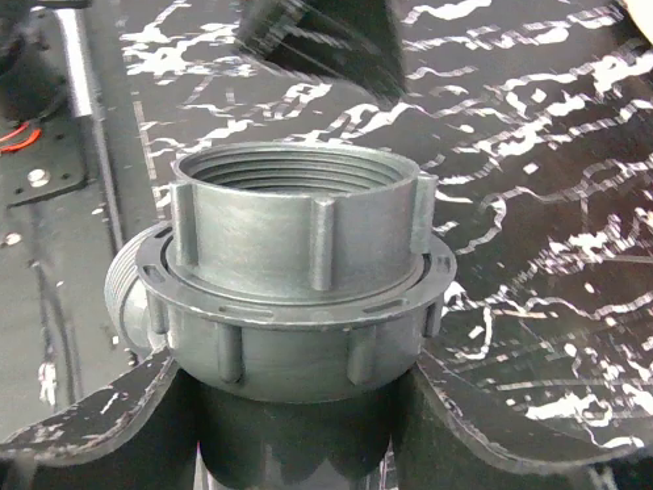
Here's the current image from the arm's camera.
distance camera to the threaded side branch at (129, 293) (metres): 0.173
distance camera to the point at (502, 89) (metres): 0.438
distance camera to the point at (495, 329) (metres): 0.365
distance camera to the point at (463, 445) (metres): 0.066
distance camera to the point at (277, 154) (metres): 0.129
